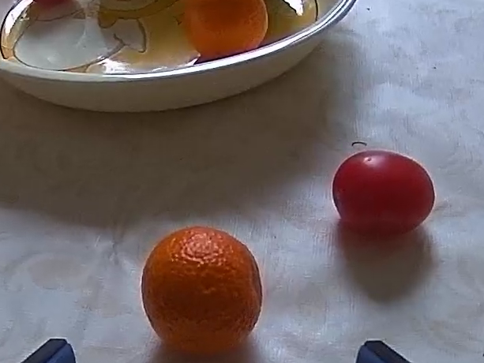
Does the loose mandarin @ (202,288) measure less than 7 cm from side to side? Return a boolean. true
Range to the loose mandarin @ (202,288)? roughly 15.0 cm
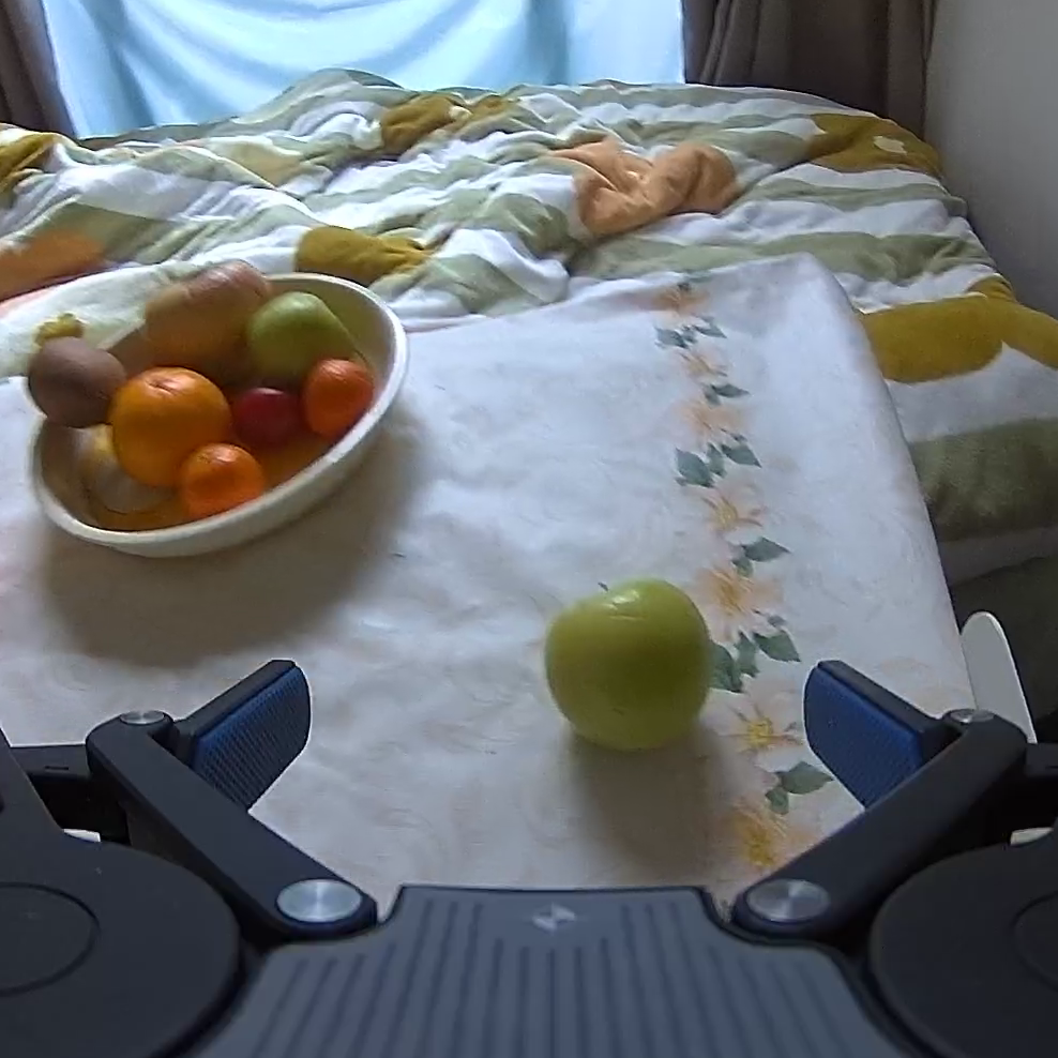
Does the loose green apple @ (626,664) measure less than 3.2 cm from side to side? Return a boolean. false
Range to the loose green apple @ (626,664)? roughly 22.3 cm
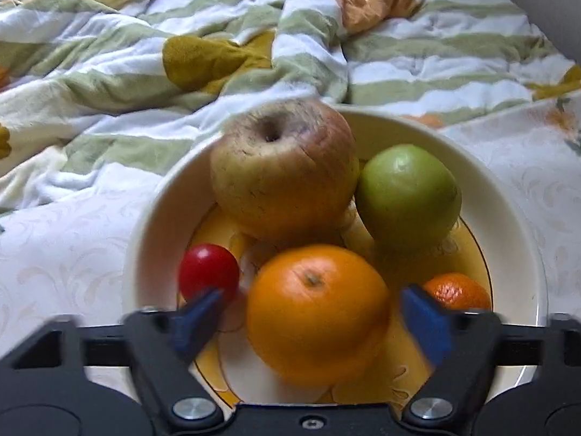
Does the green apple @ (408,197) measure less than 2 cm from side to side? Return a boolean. false
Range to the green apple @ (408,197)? roughly 17.5 cm
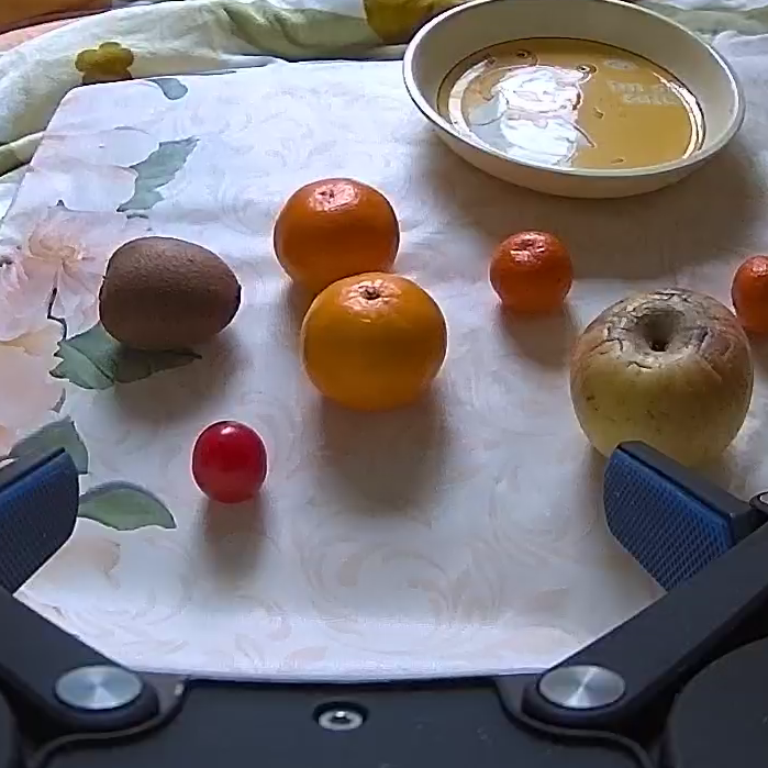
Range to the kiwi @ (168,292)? roughly 34.0 cm
